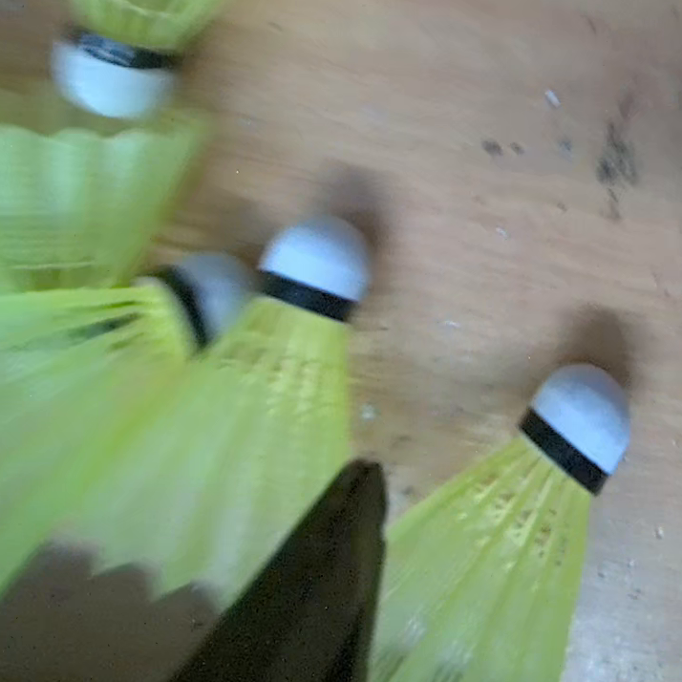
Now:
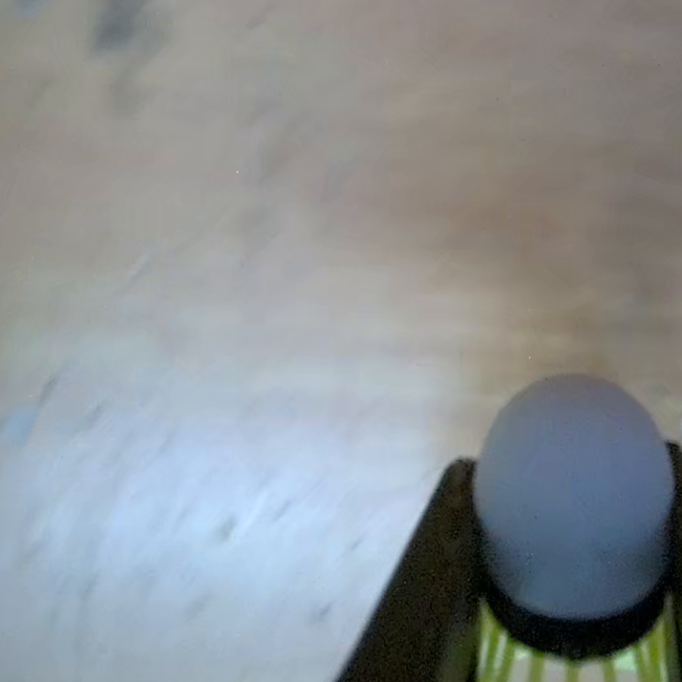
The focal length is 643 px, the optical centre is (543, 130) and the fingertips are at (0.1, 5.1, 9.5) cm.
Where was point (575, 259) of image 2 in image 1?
out of view
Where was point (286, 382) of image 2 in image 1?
out of view
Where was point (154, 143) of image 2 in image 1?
[627, 245]
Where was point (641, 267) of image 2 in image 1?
out of view
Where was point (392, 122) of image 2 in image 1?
out of view
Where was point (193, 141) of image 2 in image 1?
[651, 245]
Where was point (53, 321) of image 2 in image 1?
[559, 360]
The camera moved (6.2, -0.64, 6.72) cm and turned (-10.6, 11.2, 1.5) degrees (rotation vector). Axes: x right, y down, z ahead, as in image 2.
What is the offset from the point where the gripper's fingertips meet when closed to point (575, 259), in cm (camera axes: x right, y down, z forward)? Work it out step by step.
Same point in image 1: out of view, so can't triangulate
Depth: about 13.6 cm
Right of the camera: about 0.7 cm
Down from the camera: about 2.5 cm
Offset = (right, down, depth) - fingertips = (0.7, 2.5, 13.6) - (0.1, 5.1, 9.5) = (0.6, -2.6, 4.1) cm
Between the fingers? no
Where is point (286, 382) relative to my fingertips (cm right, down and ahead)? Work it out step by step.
Same point in image 1: out of view, so can't triangulate
Depth: about 13.0 cm
Right of the camera: about -5.2 cm
Down from the camera: about 4.8 cm
Offset = (right, down, depth) - fingertips = (-5.2, 4.8, 13.0) - (0.1, 5.1, 9.5) = (-5.3, -0.3, 3.5) cm
Between the fingers? no
